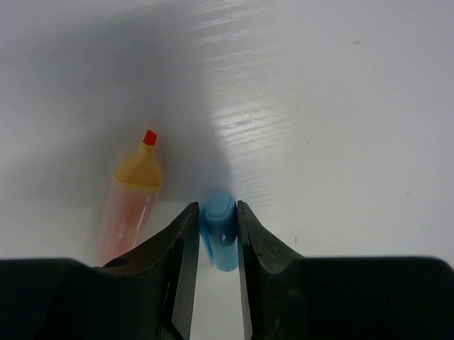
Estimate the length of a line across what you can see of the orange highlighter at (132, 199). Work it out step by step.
Real size ≈ 2.3 cm
Endpoints: (109, 193), (153, 205)
Apparent size = √((153 − 109)² + (205 − 193)²) = 46 px
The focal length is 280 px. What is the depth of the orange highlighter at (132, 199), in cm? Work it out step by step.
Depth = focal length × real size / apparent size = 280 × 2.3 / 46 = 14.0 cm
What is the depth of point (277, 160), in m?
0.159
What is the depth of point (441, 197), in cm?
21.5
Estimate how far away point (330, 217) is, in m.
0.197
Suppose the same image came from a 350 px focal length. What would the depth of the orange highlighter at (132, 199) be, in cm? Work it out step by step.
Depth = focal length × real size / apparent size = 350 × 2.3 / 46 = 17.5 cm
